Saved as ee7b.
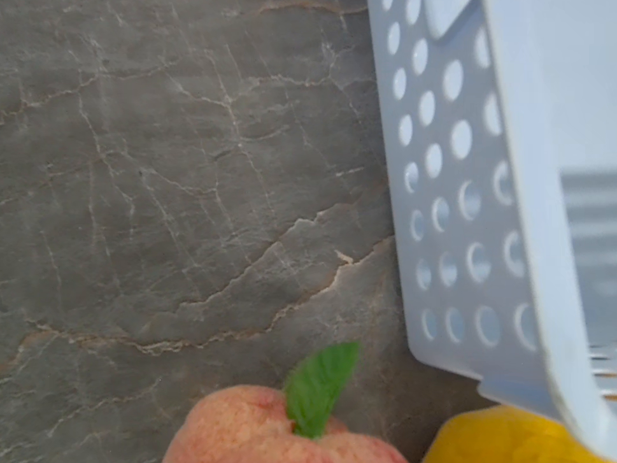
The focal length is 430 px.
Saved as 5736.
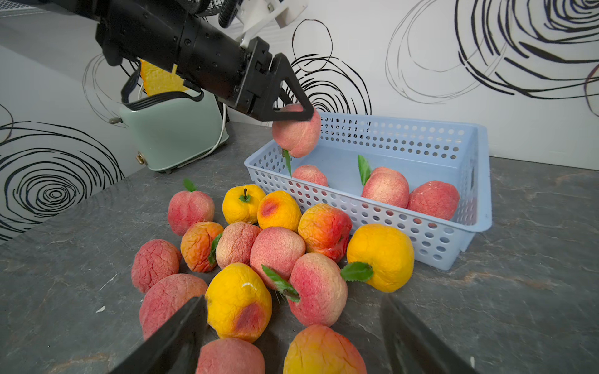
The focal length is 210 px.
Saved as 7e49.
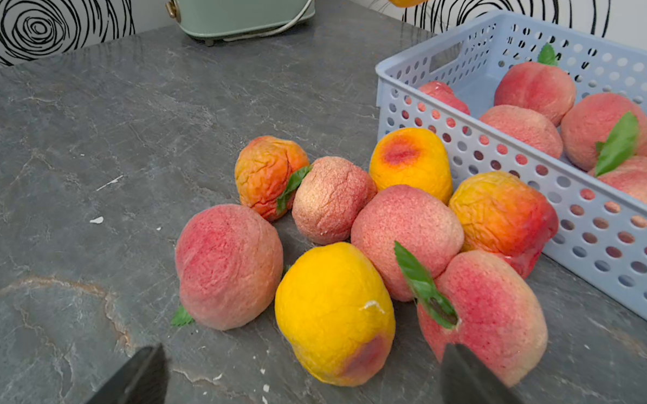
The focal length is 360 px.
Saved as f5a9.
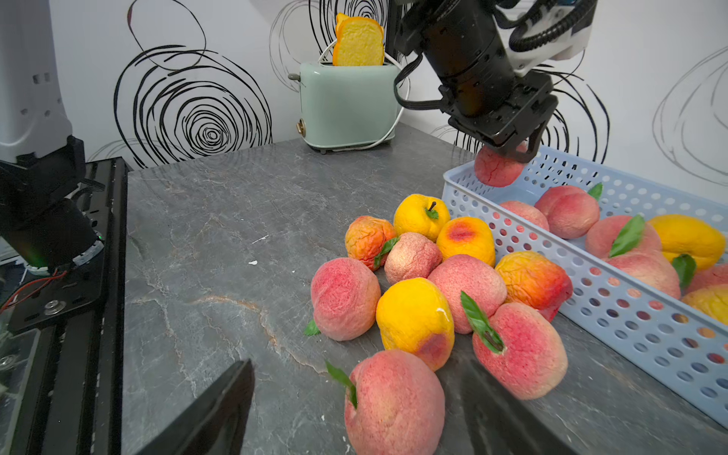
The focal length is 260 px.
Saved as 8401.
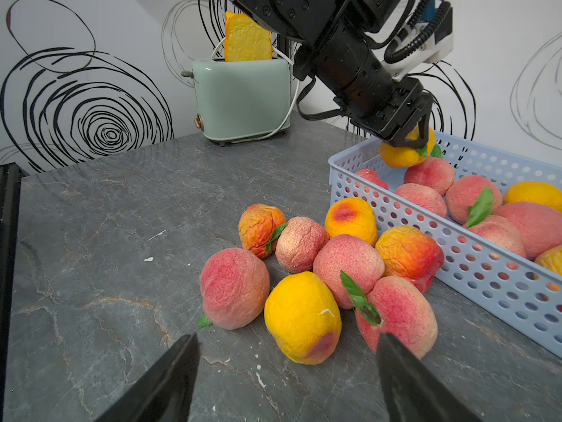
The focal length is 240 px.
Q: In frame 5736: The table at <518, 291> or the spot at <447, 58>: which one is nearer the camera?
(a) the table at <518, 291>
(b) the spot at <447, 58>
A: a
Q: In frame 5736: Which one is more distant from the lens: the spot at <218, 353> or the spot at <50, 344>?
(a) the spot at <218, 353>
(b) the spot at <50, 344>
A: b
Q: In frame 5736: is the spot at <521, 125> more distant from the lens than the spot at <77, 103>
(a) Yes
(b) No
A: b
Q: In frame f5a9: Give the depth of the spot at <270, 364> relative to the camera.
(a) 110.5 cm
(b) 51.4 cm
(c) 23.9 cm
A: c
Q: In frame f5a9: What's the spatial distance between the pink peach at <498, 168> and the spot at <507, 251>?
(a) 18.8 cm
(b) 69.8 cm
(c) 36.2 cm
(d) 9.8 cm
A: d
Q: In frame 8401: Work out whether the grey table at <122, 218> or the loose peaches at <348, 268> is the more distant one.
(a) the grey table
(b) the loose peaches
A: a
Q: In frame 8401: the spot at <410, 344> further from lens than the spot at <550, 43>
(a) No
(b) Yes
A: a
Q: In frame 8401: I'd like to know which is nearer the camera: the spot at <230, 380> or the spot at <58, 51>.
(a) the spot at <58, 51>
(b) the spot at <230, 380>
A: b
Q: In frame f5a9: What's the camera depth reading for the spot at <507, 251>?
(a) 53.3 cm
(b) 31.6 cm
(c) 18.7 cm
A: b
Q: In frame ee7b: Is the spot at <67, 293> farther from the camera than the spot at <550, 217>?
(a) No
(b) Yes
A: b
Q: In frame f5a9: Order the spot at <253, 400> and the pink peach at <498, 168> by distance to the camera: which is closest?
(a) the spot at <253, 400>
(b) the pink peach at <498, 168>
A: a
